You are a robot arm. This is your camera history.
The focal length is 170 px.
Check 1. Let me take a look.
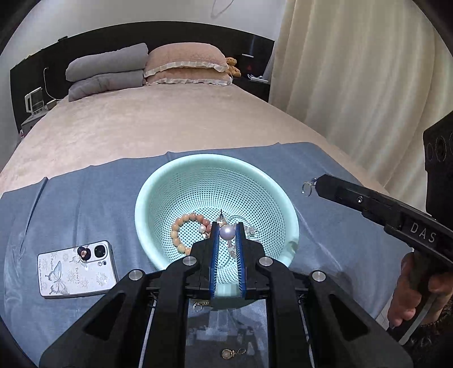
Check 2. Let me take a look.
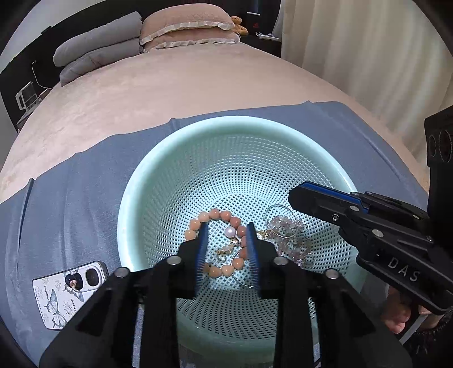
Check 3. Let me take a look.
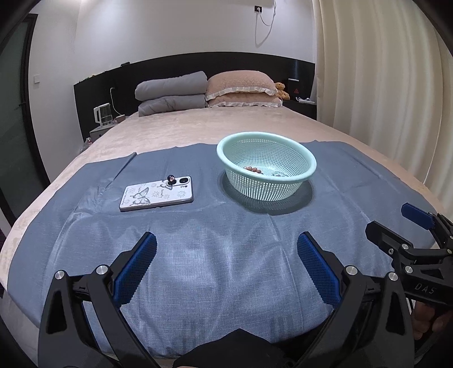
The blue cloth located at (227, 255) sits 23.1 centimetres from the camera.
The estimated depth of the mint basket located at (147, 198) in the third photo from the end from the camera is 19.1 centimetres.
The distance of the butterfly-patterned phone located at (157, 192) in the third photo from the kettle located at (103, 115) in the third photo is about 169.4 centimetres.
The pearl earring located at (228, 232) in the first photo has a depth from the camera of 13.3 centimetres.
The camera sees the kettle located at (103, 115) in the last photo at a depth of 137.2 centimetres.
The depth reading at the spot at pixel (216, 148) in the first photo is 44.6 centimetres.
